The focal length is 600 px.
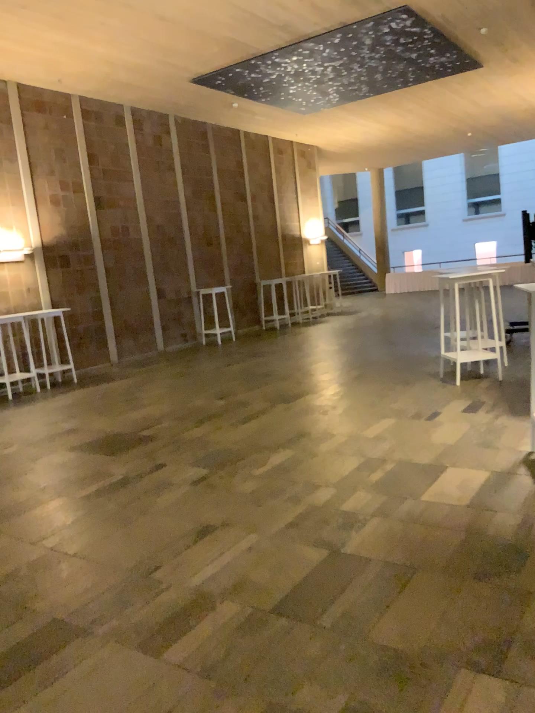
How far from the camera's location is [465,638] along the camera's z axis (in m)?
2.28

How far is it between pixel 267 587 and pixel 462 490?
4.86 feet

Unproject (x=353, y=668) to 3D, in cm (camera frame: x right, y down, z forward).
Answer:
(32, 116, 217)

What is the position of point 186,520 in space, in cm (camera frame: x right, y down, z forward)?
(-48, 103, 358)

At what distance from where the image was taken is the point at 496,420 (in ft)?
16.0

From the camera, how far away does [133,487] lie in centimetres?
424

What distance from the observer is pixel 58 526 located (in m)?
3.71

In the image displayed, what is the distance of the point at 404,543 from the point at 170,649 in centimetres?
130

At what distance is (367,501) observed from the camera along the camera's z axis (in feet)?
11.8

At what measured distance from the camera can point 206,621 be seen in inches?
101

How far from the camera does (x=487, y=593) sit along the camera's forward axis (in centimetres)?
256

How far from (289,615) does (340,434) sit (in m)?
2.49

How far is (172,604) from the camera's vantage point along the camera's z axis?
8.87ft

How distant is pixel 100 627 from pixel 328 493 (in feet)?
5.46

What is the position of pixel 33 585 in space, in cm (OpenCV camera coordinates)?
(-117, 119, 301)

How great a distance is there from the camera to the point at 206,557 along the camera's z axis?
3.11 metres
